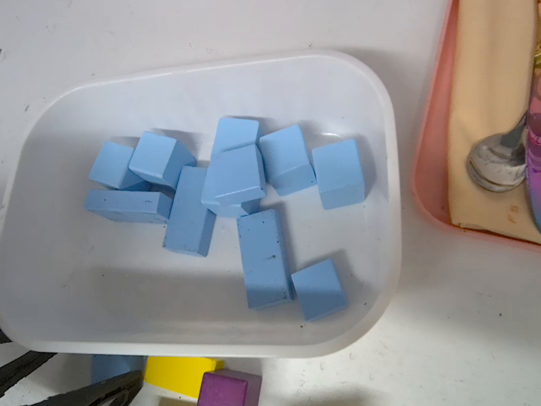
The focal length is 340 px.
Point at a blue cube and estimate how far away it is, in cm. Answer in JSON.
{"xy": [336, 158], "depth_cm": 21.9}
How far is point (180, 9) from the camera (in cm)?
31.5
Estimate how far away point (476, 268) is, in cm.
21.9
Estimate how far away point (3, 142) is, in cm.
31.9
